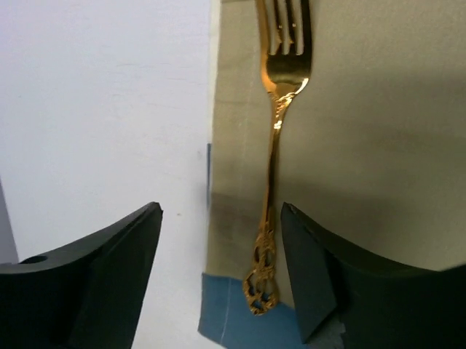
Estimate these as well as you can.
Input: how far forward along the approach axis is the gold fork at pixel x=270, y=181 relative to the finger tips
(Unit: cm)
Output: 1.8 centimeters
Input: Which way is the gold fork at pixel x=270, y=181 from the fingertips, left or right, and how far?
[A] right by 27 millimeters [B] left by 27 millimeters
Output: A
